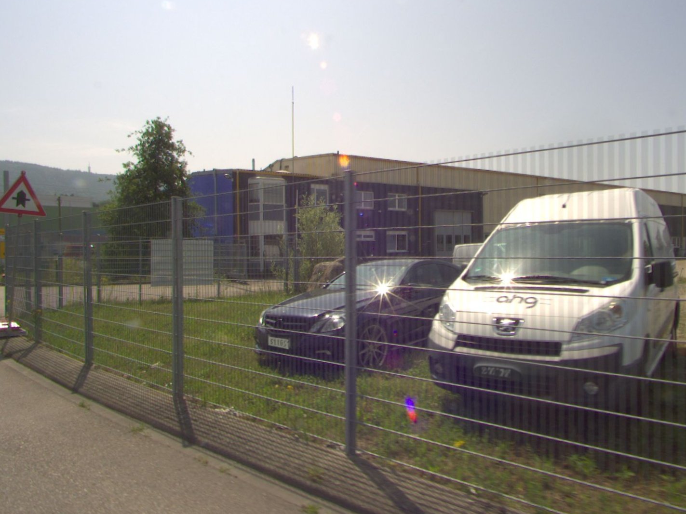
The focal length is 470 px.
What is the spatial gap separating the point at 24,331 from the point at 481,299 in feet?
29.4

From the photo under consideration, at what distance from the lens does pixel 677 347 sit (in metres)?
6.34

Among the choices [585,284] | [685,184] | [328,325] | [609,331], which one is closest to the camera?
[685,184]

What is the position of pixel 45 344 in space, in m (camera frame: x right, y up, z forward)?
(-4.99, -1.41, 8.29)

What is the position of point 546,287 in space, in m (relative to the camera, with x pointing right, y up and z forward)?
(1.83, -0.27, 4.15)

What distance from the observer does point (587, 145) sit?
249 centimetres

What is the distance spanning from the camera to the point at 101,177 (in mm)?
29667

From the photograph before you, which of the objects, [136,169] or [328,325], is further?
[136,169]

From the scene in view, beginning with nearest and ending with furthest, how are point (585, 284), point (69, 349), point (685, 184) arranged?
point (685, 184) < point (585, 284) < point (69, 349)

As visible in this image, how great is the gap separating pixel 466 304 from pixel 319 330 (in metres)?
2.13

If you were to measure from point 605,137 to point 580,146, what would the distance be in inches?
5.9

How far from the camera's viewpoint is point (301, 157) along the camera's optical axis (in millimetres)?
39228

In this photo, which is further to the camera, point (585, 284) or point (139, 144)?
point (139, 144)

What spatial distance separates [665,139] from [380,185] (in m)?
34.4

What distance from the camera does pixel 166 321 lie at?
35.0 feet

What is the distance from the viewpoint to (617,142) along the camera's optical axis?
242 cm

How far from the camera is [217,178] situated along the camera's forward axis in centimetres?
3388

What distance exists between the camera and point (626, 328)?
3.50 metres

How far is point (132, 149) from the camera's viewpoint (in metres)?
31.5

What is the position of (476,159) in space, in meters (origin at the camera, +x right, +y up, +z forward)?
(0.83, 0.58, 2.88)

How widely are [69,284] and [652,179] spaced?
7738mm

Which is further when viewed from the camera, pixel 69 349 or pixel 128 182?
pixel 128 182

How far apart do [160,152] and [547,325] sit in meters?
31.8
